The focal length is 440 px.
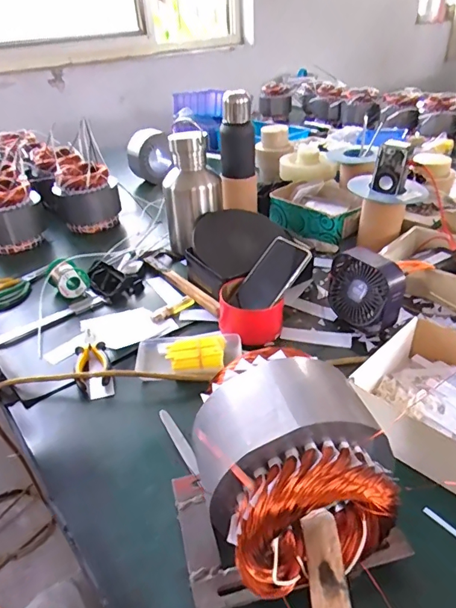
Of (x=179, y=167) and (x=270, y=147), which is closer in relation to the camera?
(x=179, y=167)

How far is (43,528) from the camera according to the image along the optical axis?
1.294 m

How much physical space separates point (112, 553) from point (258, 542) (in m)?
0.206

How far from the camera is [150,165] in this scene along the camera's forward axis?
56.11 inches

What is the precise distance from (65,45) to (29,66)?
0.597 ft

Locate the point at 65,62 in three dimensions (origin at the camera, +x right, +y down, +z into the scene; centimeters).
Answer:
(-72.5, -107.6, 197.3)

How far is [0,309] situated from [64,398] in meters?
0.309

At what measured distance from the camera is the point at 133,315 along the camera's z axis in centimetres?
78.9

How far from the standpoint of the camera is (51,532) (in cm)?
128.4

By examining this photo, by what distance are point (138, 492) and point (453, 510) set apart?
33.6 cm

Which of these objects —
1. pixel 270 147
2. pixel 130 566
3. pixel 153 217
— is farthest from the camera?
pixel 270 147

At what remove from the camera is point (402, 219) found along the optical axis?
916 millimetres

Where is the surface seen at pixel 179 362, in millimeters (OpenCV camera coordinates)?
(-71, 86, 646)

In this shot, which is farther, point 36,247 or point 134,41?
point 134,41

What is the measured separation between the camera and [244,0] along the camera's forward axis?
2.429 m

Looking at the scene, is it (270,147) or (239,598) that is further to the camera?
(270,147)

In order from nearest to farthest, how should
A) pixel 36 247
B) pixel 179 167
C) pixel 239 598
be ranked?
1. pixel 239 598
2. pixel 179 167
3. pixel 36 247

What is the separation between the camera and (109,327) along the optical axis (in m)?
0.770

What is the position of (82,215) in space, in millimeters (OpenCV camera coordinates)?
(-363, -222, 1106)

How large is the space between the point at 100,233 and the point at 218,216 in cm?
38.9

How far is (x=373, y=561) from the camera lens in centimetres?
39.8

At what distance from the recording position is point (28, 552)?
48.79 inches

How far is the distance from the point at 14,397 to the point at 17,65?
1767 mm
